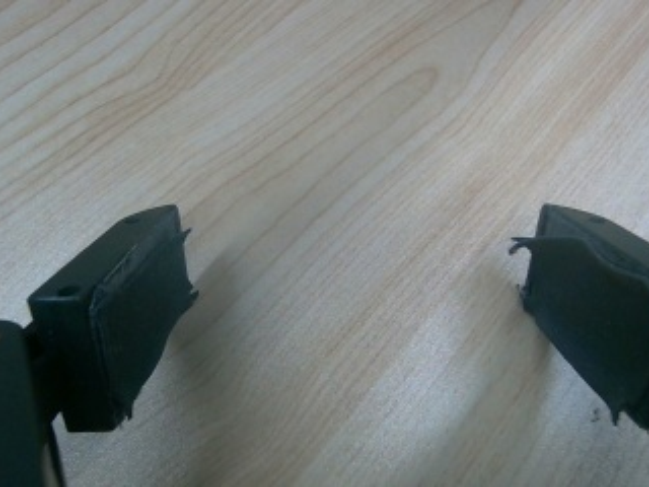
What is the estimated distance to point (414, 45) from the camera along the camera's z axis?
0.455ft

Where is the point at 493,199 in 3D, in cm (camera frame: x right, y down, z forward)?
(4.5, -1.2, 11.8)

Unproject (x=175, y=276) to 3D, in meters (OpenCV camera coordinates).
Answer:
(-0.030, 0.007, 0.089)

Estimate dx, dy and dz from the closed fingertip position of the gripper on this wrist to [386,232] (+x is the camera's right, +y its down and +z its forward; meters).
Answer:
(0.005, -0.009, 0.002)

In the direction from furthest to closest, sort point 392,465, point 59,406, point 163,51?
1. point 163,51
2. point 392,465
3. point 59,406

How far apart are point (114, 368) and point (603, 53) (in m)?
0.16

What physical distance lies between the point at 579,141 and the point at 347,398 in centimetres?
9.7

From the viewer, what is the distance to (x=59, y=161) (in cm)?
12.2

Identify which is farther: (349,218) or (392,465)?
(349,218)

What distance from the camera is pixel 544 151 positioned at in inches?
4.86

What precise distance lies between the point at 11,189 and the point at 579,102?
16.4cm

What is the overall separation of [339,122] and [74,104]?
0.08 meters

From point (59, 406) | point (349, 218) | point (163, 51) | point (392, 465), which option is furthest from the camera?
point (163, 51)

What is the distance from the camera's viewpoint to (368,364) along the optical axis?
10.2cm

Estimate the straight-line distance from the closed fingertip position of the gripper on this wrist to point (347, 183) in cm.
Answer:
2.4

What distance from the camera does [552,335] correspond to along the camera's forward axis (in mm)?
90

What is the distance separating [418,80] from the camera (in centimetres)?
13.3

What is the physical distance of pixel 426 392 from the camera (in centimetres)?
10.0

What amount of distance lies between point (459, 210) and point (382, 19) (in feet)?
0.24

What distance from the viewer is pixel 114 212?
4.62 inches

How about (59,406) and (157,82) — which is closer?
(59,406)

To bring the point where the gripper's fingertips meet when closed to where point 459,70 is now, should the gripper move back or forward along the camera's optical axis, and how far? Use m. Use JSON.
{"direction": "forward", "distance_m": 0.022}

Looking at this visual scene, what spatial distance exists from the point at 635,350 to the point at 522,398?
0.04 metres

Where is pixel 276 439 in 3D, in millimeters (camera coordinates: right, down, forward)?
(-11, 43, 97)

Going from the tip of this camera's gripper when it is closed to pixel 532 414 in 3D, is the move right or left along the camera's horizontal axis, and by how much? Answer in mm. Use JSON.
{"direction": "right", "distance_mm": 36}

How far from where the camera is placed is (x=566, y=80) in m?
0.13

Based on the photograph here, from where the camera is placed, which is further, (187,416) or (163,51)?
(163,51)
